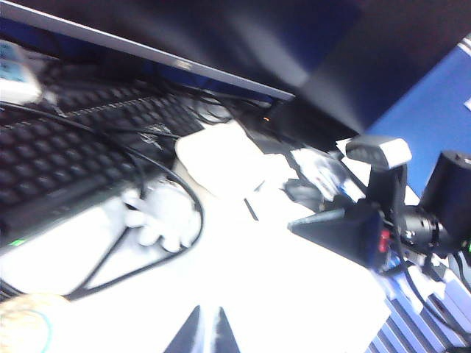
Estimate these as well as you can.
Prompt: Is the keyboard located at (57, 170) leftwards compared to the claw?
Response: Yes.

Prompt: How far forward must the end effector still travel before its fingertips draw even with the keyboard? Give it in cm. No need to be exact. Digits only.
Response: 24

